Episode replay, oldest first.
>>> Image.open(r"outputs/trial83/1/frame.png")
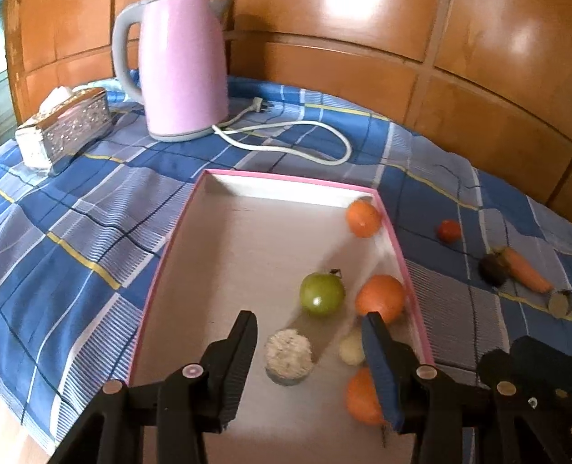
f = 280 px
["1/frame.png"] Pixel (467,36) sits 312 millimeters from the camera.
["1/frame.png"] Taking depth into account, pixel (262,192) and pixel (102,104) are 383 millimeters apart.
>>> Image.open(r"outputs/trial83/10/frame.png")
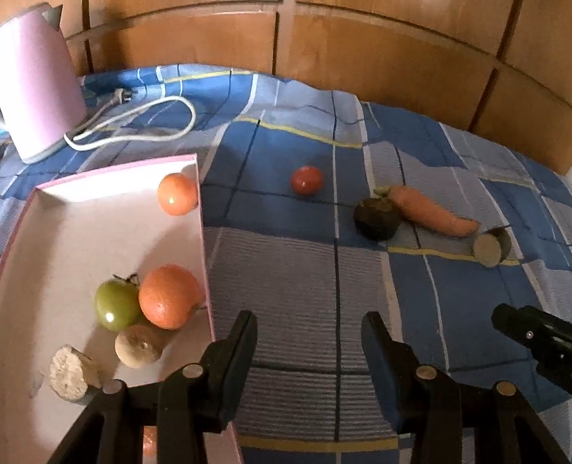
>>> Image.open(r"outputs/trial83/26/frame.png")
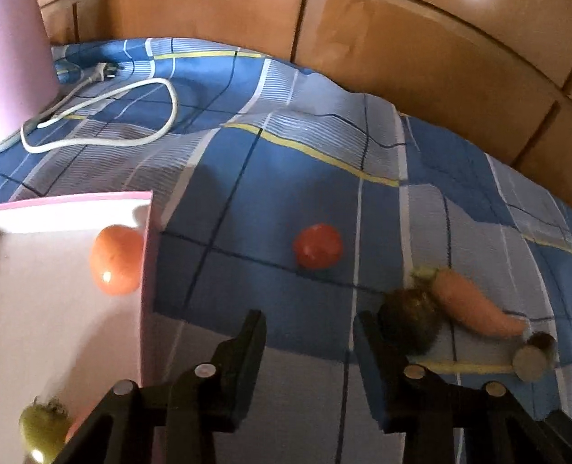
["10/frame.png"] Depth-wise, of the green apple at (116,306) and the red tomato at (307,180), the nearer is the green apple.
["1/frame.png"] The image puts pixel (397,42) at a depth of 375 millimeters.
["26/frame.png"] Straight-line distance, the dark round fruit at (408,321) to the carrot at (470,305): 53 millimeters.
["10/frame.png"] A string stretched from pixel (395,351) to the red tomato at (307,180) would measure 189 millimeters.
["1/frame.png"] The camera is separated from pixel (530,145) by 374 millimeters.
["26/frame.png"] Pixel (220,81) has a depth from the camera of 299 millimeters.
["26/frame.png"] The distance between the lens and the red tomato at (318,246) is 163 millimeters.
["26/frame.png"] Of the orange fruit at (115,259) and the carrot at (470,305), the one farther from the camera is the carrot.
